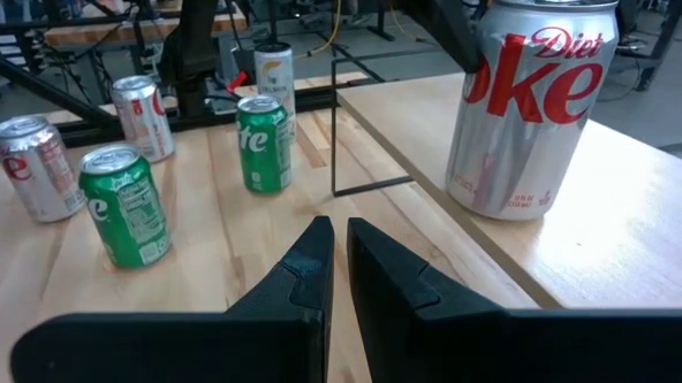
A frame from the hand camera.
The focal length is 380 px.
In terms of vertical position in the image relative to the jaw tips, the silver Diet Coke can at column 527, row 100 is further up.
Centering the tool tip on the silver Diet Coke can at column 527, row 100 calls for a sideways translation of 9.7 cm to the right.
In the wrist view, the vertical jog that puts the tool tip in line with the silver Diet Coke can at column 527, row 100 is 2.5 cm up.
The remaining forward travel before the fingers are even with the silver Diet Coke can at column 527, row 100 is 9.3 cm.
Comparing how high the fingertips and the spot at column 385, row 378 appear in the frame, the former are higher.
